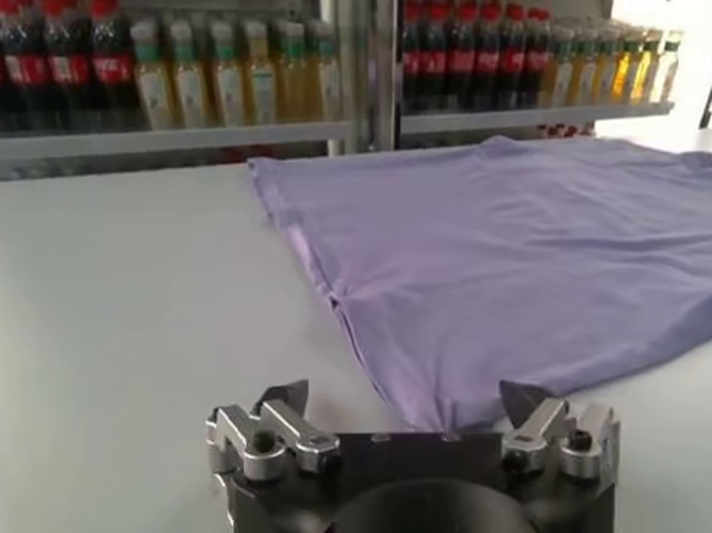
Report the depth value at the shirt at 566,232. A rough figure will do. about 0.40 meters
i need the depth for the point at 617,513
A rough figure will do. about 0.18 meters
For the point at 453,239 and the point at 137,333, whose distance to the camera is larger? the point at 453,239
How far does the camera sit from the point at 669,384? A rough figure will do. about 0.25 meters
Which one's further back, the point at 319,342 or the point at 65,206? the point at 65,206
